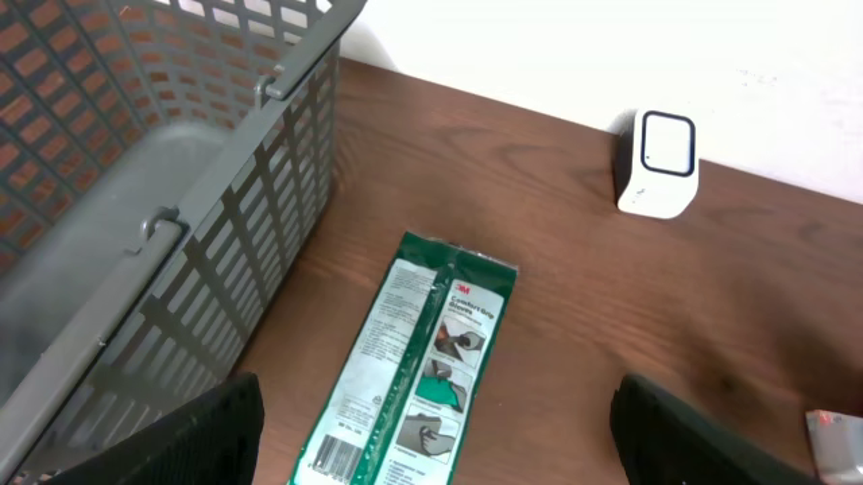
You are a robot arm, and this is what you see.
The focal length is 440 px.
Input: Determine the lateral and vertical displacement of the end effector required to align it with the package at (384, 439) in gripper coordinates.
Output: 45 mm to the left, then 268 mm down
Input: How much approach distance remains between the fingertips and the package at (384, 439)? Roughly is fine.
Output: 210 mm
